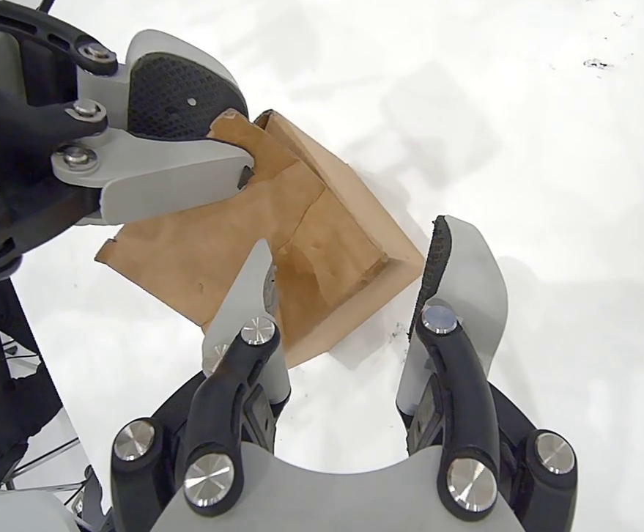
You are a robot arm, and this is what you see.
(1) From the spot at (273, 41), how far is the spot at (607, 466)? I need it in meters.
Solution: 0.314 meters
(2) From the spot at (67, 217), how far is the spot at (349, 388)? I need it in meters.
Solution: 0.159 meters
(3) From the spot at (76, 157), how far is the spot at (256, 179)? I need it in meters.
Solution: 0.058 meters
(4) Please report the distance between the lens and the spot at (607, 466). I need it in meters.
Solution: 0.140 meters
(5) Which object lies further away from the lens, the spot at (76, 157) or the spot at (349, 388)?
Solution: the spot at (349, 388)
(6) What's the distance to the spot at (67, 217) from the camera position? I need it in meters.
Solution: 0.090 meters
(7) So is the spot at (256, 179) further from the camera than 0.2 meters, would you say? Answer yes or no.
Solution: no
